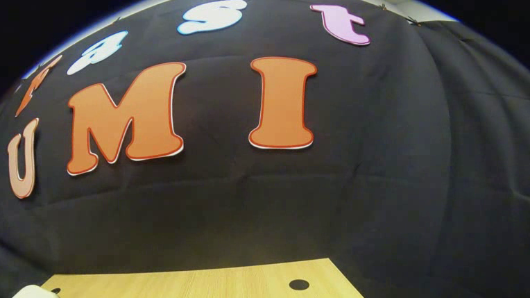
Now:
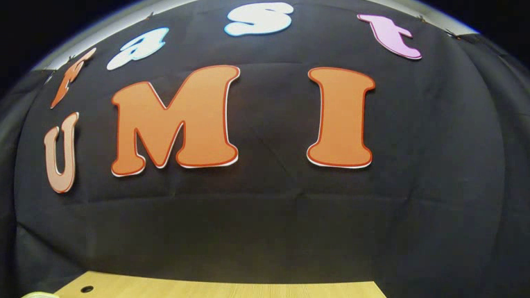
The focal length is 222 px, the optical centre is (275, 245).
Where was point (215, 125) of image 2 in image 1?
[161, 118]
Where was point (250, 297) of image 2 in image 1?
[206, 282]
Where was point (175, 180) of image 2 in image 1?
[126, 174]
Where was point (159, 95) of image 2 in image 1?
[110, 95]
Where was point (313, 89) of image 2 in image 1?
[255, 78]
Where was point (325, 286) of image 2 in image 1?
[279, 265]
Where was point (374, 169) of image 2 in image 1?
[317, 148]
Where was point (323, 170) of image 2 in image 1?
[266, 153]
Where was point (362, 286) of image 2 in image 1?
[316, 263]
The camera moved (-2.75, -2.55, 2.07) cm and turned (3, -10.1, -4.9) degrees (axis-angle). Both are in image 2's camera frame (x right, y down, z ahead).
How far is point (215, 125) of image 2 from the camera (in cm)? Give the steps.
Same point in image 1: (161, 118)
Lens distortion: too large to triangulate
Estimated depth ≈ 41.4 cm
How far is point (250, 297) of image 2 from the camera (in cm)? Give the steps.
Same point in image 1: (206, 282)
Lens distortion: too large to triangulate
Estimated depth ≈ 61.1 cm
